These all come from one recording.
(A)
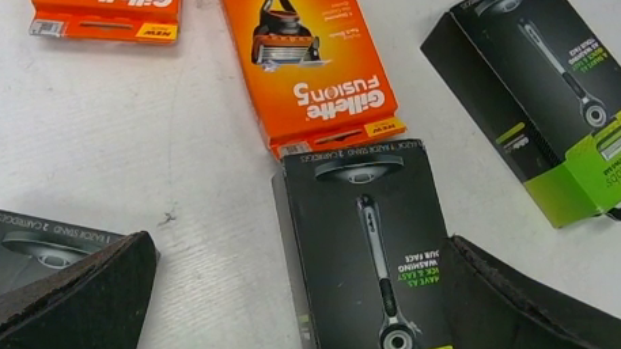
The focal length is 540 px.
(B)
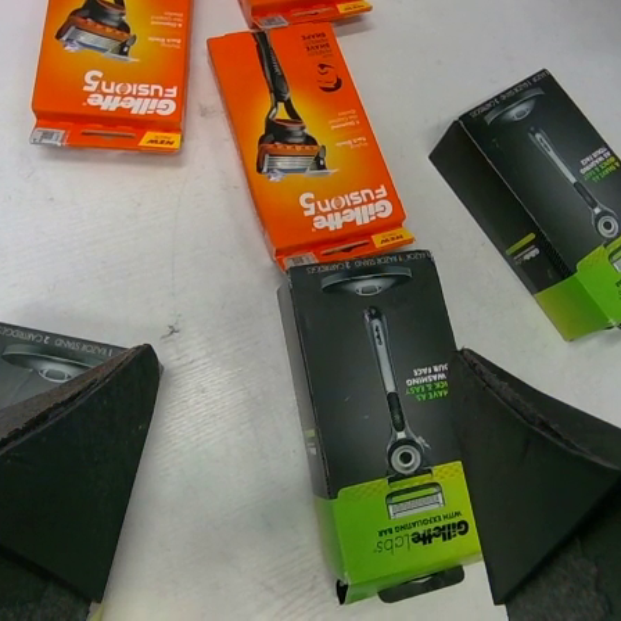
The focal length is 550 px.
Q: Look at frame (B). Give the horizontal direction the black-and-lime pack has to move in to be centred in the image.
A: left
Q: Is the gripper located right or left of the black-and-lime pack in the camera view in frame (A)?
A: left
